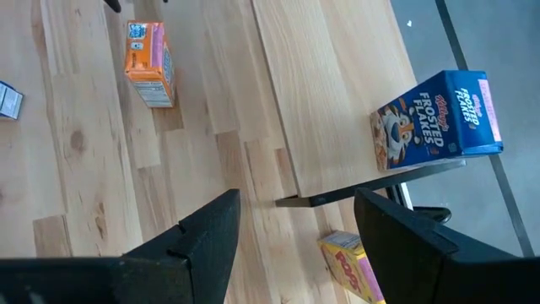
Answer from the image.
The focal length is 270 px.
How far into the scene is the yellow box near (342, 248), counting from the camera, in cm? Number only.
36.4
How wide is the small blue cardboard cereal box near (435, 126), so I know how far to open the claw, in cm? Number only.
7.4
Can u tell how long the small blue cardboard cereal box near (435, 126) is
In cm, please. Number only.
12.5
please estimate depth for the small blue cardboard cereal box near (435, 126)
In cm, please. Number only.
24.1
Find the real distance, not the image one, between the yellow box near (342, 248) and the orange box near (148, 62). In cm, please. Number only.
33.7
